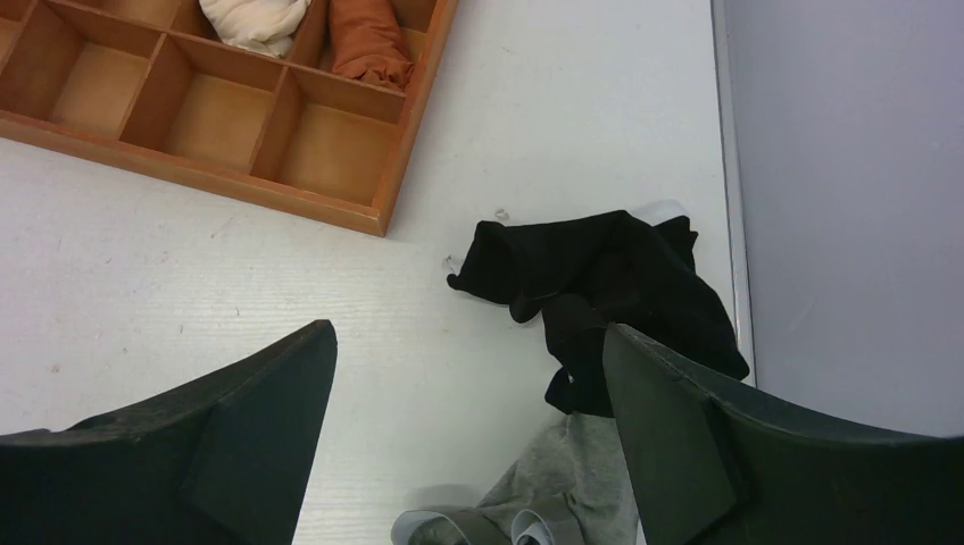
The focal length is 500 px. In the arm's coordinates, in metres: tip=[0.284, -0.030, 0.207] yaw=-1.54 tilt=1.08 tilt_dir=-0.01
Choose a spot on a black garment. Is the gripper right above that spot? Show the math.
Black garment: at (600, 269)
Spot straight below the gripper: (449, 357)
Error right in the image ~ 0.101 m
Error up in the image ~ 0.058 m
Image right, in the arm's axes = (cos(yaw), sin(yaw)) = (cos(-1.54), sin(-1.54)) = (0.031, -1.000)
Image up, in the arm's axes = (-sin(yaw), cos(yaw)) = (1.000, 0.031)
Move = error right * image right + error up * image up = 0.101 * (0.031, -1.000) + 0.058 * (1.000, 0.031) = (0.061, -0.099) m
Goal = tip + move = (0.284, -0.030) + (0.061, -0.099) = (0.345, -0.129) m
Distance to move = sqrt(0.061**2 + (-0.099)**2) = 0.116 m
Lined up (within 0.02 m)? 0.116 >= 0.02, so no
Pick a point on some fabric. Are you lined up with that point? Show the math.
Fabric: at (370, 45)
Spot straight below the gripper: (449, 357)
Error right in the image ~ -0.060 m
Error up in the image ~ 0.216 m
Image right, in the arm's axes = (cos(yaw), sin(yaw)) = (cos(-1.54), sin(-1.54)) = (0.031, -1.000)
Image up, in the arm's axes = (-sin(yaw), cos(yaw)) = (1.000, 0.031)
Move = error right * image right + error up * image up = -0.060 * (0.031, -1.000) + 0.216 * (1.000, 0.031) = (0.214, 0.067) m
Goal = tip + move = (0.284, -0.030) + (0.214, 0.067) = (0.498, 0.037) m
Distance to move = sqrt(0.214**2 + 0.067**2) = 0.224 m
Lined up (within 0.02 m)? 0.224 >= 0.02, so no
